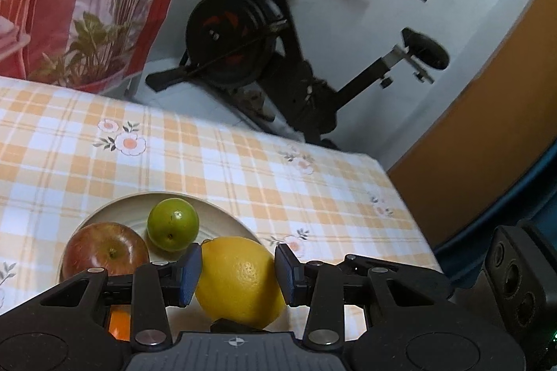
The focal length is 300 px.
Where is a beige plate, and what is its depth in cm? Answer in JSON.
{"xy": [130, 210], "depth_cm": 25.0}
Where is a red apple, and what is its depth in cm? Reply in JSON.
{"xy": [113, 245], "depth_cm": 18.1}
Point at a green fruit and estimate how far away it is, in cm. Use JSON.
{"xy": [174, 219], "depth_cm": 23.6}
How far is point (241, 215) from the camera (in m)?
0.337
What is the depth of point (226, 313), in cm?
14.0
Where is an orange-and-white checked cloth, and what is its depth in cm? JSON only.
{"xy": [25, 158], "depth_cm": 24.7}
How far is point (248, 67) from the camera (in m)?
1.234
